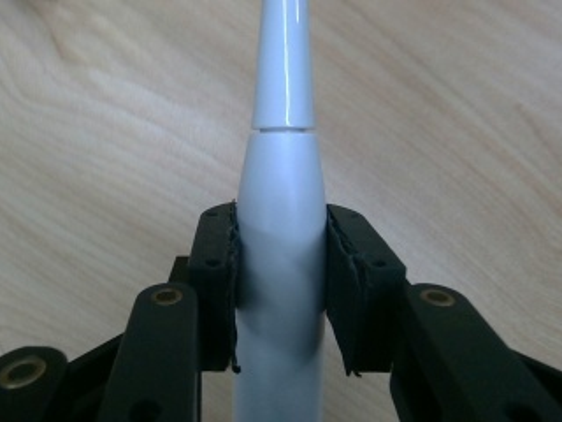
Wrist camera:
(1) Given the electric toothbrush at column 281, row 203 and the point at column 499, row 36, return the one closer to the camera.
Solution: The electric toothbrush at column 281, row 203.
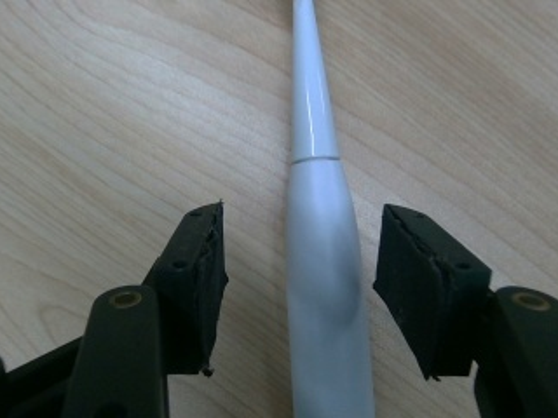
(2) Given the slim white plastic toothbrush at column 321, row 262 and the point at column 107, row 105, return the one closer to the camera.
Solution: The slim white plastic toothbrush at column 321, row 262.
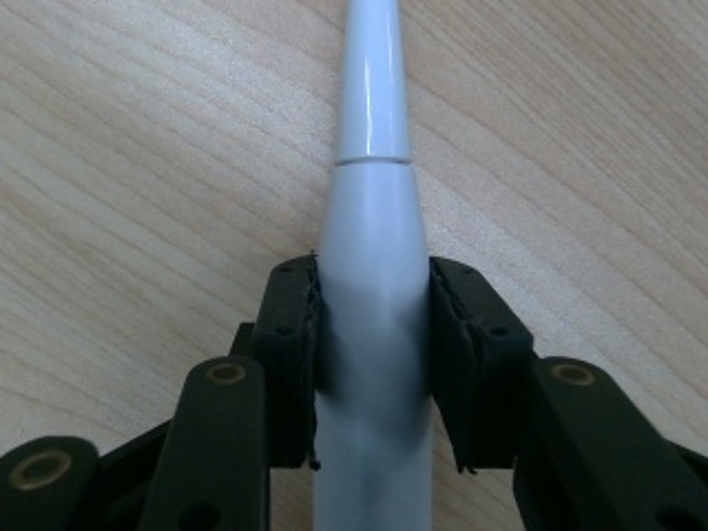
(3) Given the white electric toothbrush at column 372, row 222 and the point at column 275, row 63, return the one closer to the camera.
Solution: The white electric toothbrush at column 372, row 222.
